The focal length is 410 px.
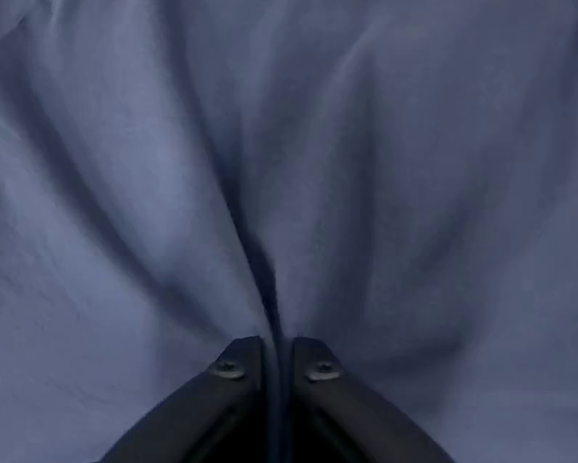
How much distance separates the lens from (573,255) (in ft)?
0.449

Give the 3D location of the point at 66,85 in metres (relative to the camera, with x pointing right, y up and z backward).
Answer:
(-0.094, 0.059, -0.148)

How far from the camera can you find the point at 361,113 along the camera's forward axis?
0.139m

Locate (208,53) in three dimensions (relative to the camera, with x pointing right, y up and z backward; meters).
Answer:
(-0.031, 0.069, -0.147)

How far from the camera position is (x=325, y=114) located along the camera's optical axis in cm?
13.9

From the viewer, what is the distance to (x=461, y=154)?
0.140 meters

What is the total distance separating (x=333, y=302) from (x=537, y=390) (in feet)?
0.288

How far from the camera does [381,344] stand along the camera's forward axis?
13.7 centimetres

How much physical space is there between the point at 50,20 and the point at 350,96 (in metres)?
0.143

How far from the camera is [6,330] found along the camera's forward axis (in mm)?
147

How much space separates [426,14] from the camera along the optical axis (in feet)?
0.476

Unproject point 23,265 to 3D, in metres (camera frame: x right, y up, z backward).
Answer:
(-0.110, -0.018, -0.148)

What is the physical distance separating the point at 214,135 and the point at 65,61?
80mm

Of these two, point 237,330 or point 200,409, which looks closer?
point 200,409

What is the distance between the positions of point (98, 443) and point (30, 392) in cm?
3.6

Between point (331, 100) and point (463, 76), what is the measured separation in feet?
0.178

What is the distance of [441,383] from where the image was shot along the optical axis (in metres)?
0.135

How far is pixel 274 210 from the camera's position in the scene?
0.137m

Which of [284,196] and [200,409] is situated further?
[284,196]

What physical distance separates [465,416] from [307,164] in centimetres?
10.8
